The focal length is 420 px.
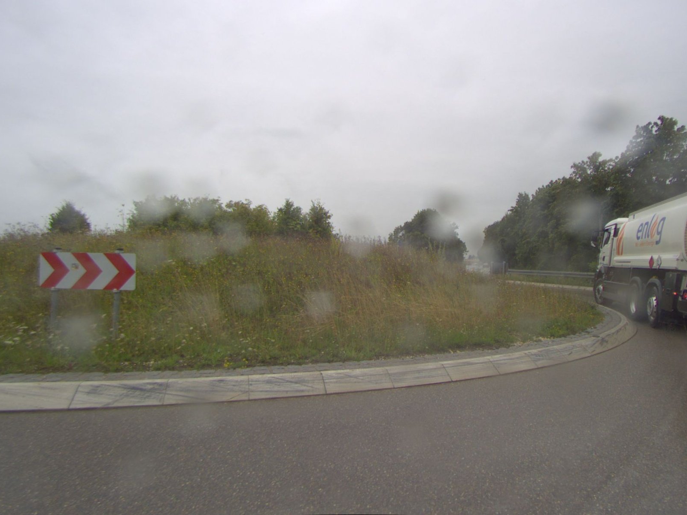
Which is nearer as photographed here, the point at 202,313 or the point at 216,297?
the point at 202,313

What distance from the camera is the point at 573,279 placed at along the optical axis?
26442 mm

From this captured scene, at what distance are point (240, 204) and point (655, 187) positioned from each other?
12303mm

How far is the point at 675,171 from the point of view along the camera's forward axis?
8.46 meters

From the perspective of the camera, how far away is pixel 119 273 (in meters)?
6.05

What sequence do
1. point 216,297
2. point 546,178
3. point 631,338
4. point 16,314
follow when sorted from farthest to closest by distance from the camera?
point 546,178, point 631,338, point 216,297, point 16,314

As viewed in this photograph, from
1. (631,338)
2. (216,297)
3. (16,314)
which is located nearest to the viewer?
(16,314)

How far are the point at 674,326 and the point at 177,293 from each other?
9502 mm

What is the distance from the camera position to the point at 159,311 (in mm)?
6308

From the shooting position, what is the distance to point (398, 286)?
9.38m

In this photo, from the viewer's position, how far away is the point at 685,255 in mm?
8516

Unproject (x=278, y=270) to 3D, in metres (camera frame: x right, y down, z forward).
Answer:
(-1.38, 0.27, 9.10)

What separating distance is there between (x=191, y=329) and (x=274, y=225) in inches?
360

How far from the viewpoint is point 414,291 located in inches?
357

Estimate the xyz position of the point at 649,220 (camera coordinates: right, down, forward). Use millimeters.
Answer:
(6530, -756, 8787)

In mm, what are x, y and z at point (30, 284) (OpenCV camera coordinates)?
(-5388, 445, 7484)

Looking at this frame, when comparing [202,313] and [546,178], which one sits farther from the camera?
[546,178]

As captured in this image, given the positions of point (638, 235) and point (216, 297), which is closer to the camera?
point (216, 297)

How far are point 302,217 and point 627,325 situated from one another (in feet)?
36.2

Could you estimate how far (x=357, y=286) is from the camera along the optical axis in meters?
8.81

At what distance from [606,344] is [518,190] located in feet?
197

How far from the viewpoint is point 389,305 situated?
26.5ft

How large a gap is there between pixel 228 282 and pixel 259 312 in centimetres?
118
